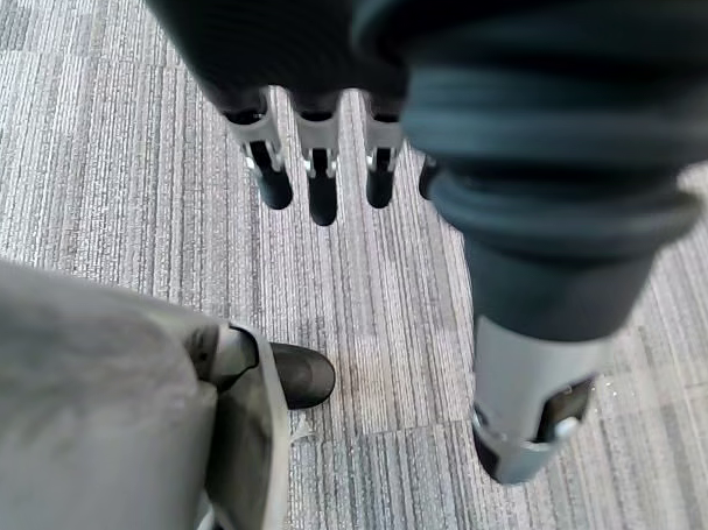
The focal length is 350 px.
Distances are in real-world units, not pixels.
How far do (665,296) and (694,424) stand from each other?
0.610 ft

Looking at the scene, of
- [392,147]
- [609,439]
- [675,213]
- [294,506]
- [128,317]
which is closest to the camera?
[675,213]

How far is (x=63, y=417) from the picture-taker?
52mm

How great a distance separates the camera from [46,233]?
38.9cm

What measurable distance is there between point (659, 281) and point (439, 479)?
0.466 metres

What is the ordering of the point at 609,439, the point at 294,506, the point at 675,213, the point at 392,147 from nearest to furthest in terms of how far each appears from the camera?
the point at 675,213, the point at 392,147, the point at 294,506, the point at 609,439

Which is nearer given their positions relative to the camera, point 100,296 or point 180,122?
point 100,296

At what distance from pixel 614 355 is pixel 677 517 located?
212 mm

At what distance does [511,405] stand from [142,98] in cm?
55.0

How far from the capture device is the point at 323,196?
0.178m

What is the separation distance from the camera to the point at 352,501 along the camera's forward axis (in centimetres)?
36.0

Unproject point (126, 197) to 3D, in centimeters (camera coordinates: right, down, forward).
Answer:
(-26.1, -7.7, 41.9)

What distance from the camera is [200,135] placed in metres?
0.464

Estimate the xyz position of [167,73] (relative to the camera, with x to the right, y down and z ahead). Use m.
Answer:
(-0.243, -0.250, 0.482)

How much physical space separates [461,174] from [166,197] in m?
0.450

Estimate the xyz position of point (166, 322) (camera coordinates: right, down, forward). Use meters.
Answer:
(-0.039, 0.012, 0.075)

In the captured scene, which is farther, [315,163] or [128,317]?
[315,163]

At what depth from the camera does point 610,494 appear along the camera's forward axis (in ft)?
1.360

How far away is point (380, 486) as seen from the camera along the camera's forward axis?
1.212ft

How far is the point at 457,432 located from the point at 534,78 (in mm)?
436

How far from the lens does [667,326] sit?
0.516m

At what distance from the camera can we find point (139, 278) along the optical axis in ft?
1.284

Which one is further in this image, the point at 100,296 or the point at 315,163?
the point at 315,163
